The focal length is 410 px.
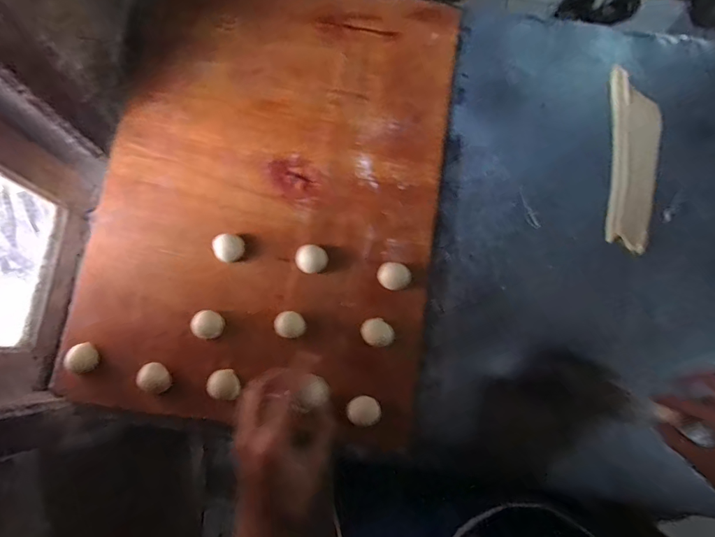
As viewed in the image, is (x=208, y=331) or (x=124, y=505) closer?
(x=208, y=331)

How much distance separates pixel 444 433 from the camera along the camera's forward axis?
1.609 feet

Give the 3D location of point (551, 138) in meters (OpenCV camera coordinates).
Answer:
(0.251, -0.168, 0.553)

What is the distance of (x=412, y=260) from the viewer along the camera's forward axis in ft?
1.674

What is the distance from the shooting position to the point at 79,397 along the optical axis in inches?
17.75

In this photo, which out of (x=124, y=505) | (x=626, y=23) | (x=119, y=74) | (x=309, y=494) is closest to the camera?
(x=309, y=494)

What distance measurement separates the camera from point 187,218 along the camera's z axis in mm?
513

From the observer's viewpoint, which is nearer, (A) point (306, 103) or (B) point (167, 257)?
(B) point (167, 257)

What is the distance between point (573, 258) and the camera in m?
0.520

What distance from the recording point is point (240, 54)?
559 millimetres

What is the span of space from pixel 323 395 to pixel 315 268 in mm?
165

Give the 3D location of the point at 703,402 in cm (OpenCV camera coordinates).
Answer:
(34.8, 13.6, 42.6)

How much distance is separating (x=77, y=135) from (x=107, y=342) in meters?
0.264

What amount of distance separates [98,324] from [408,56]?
20.41 inches

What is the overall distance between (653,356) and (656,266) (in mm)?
116

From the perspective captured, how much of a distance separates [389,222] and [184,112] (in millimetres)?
307

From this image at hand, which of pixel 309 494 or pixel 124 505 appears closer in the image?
pixel 309 494

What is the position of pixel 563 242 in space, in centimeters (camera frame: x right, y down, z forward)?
(25.5, -3.1, 52.4)

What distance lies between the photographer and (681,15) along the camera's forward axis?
5.164 ft

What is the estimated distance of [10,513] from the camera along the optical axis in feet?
1.473

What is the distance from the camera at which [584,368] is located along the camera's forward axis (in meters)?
0.503

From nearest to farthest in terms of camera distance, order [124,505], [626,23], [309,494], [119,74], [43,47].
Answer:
[309,494] < [43,47] < [119,74] < [124,505] < [626,23]

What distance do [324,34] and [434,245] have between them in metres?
0.326
